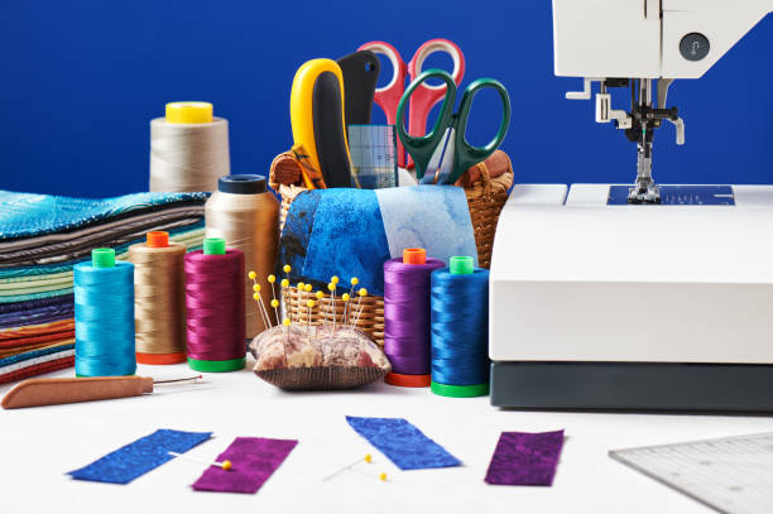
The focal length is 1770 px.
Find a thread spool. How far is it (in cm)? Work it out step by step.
Position in the image: (248, 233)
Opposite edges: (236, 174), (264, 328)
Span in the image = sqrt((264 - 236)^2 + (328 - 174)^2) = 157 px
Physical span ≈ 12.7 cm
Distance = focal length * physical span / span in the image = 1770 * 12.7 / 157 = 143.2 cm
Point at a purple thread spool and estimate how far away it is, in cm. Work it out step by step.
Position in the image: (408, 317)
Opposite edges: (407, 387), (409, 248)
Span in the image = sqrt((409 - 407)^2 + (387 - 248)^2) = 139 px
Physical span ≈ 10.5 cm
Distance = focal length * physical span / span in the image = 1770 * 10.5 / 139 = 133.7 cm
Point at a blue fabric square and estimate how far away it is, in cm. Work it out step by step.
Position in the image: (139, 456)
Opposite edges: (76, 479), (211, 432)
Span in the image = sqrt((211 - 76)^2 + (479 - 432)^2) = 143 px
Physical span ≈ 9.7 cm
Distance = focal length * physical span / span in the image = 1770 * 9.7 / 143 = 120.1 cm
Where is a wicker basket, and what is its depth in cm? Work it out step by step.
Position in the image: (374, 306)
Opposite edges: (288, 308), (510, 185)
Span in the image = sqrt((510 - 288)^2 + (308 - 185)^2) = 254 px
Physical span ≈ 20.8 cm
Distance = focal length * physical span / span in the image = 1770 * 20.8 / 254 = 144.9 cm
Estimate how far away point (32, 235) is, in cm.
139.3
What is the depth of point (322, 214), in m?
1.399
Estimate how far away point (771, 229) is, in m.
1.372
